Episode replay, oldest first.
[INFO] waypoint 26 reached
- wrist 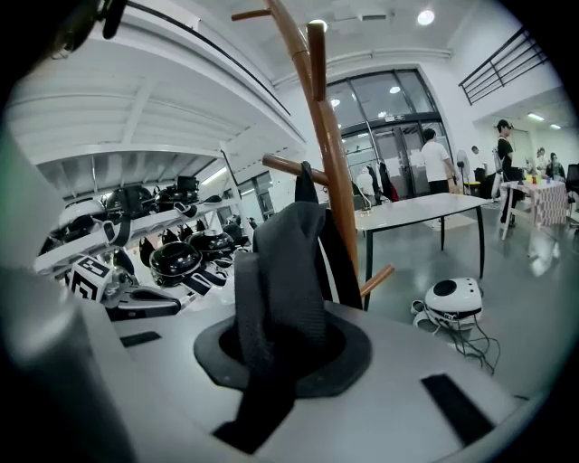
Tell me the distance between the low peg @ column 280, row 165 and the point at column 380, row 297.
1.43 m
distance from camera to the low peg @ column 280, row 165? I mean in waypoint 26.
0.17 m
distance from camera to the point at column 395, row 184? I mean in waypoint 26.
3.45 m
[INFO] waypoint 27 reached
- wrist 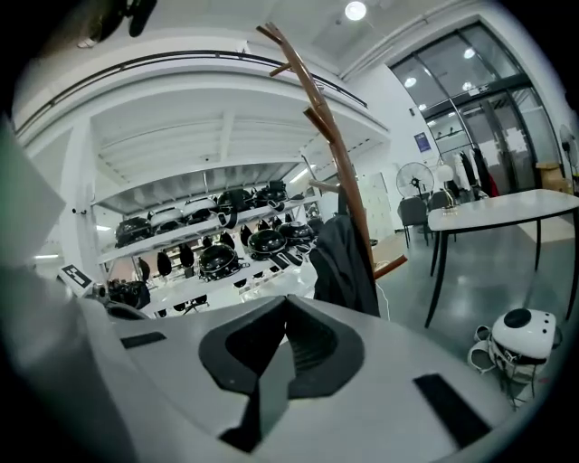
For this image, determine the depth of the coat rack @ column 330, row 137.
0.25 m
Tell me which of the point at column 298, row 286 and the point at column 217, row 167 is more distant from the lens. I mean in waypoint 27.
the point at column 298, row 286
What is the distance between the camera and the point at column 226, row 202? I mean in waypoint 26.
1.04 m
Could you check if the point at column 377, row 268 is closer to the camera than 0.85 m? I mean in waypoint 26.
no
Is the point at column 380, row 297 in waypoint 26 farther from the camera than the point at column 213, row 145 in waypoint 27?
no
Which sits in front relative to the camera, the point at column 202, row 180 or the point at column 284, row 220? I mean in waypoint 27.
the point at column 202, row 180
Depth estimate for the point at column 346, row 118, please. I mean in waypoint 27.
1.92 m
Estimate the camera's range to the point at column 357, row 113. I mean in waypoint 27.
2.06 m
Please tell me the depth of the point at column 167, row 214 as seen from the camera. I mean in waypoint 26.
0.62 m
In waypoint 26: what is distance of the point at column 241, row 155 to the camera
3.52 m
